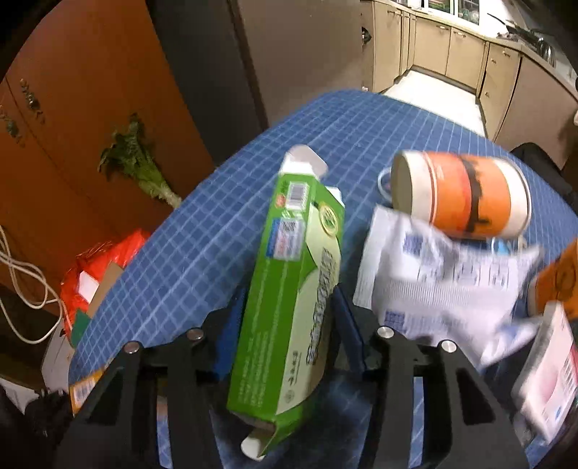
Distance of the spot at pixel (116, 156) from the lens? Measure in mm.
401

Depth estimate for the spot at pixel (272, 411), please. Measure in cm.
6.4

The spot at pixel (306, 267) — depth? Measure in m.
0.095

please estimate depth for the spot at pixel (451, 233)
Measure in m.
0.114

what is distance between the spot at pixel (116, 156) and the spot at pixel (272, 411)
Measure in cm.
61.8

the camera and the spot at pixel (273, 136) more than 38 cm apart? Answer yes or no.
No

